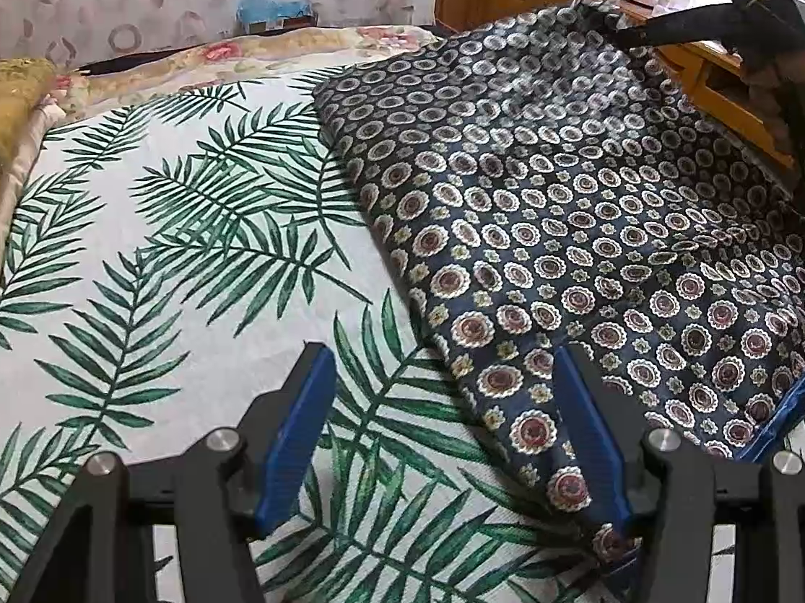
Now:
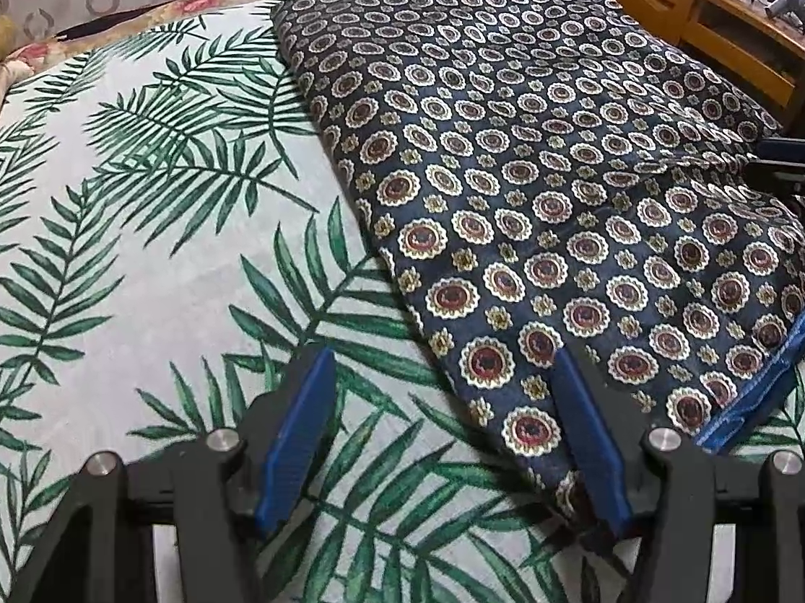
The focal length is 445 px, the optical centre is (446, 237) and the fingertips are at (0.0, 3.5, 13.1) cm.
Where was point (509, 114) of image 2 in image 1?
[540, 204]
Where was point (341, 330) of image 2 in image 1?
[398, 413]
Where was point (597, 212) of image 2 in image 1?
[616, 304]
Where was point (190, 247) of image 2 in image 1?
[253, 329]
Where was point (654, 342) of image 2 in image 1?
[669, 411]
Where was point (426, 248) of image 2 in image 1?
[477, 337]
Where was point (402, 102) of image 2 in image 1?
[449, 195]
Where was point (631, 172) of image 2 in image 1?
[645, 264]
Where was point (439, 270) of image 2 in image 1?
[488, 357]
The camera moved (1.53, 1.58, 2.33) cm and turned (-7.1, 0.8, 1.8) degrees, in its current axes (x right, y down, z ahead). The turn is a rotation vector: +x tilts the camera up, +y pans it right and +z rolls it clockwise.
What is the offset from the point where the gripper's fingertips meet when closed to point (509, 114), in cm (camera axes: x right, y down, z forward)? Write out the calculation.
Same point in image 1: (540, 204)
Lens distortion: too large to triangulate
Depth by eye ~ 21.3 cm
Right of the camera ~ 3.1 cm
Down from the camera ~ -6.1 cm
From the fingertips = (right, down, depth) - fingertips = (3.1, -6.1, 21.3) - (0.0, 3.5, 13.1) = (3.1, -9.6, 8.2) cm
Would closing now pinch that exact spot? no
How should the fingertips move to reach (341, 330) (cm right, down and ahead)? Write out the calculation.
Same point in image 1: (398, 413)
Lens distortion: small
Corrected for the turn = (398, 413) rotated by (7.1, -0.8, -1.8) degrees = (398, 354)
Parallax in x = 398 - 341 = 57 px
Pixels from centre = 398 - 446 = -48 px
Depth = (focal length * move right - pixels from centre * move ahead) / parallax = (445 * 1.53 - (-48) * 2.33) / 57 = (680.85 - (-111.84)) / 57 = 792.69 / 57 = 13.9 cm
Right of the camera ~ -3.4 cm
Down from the camera ~ 3.0 cm
From the fingertips = (right, down, depth) - fingertips = (-3.4, 3.0, 13.9) - (0.0, 3.5, 13.1) = (-3.4, -0.5, 0.8) cm
Would closing now pinch that exact spot? maybe
